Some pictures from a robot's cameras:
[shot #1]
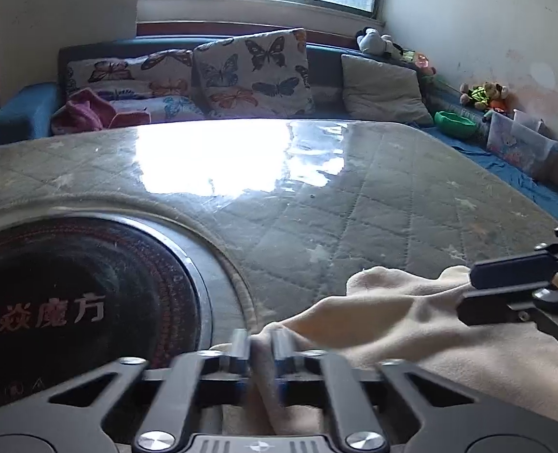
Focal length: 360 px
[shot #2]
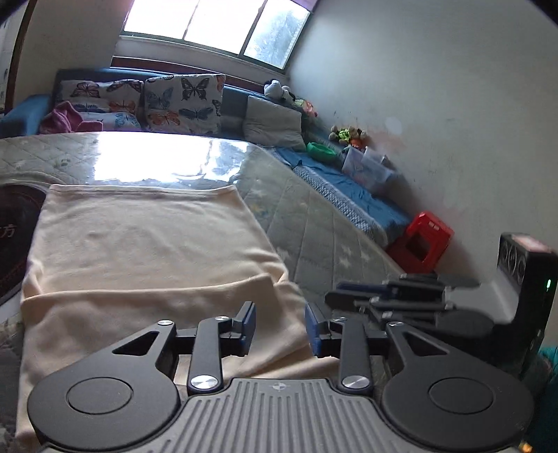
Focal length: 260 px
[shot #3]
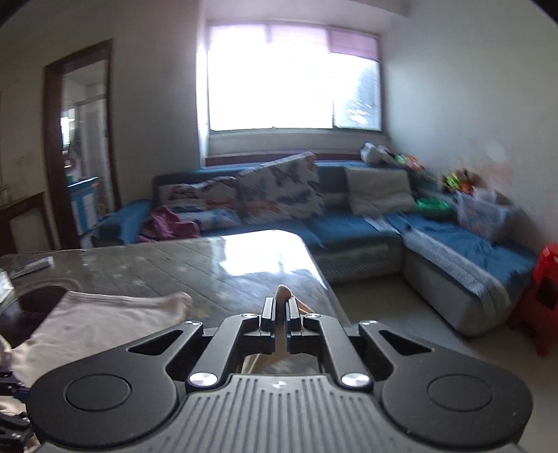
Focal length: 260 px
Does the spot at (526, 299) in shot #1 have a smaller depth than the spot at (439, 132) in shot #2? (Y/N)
Y.
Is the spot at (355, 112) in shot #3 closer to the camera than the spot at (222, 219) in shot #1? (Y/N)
N.
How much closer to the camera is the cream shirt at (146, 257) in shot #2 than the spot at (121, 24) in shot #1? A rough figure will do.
1262 millimetres.
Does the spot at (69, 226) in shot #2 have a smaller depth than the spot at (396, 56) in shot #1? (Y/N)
Y.
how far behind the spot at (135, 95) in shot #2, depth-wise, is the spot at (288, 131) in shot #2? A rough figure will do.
850 millimetres.
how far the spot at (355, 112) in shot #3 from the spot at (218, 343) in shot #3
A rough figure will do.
3192 millimetres.
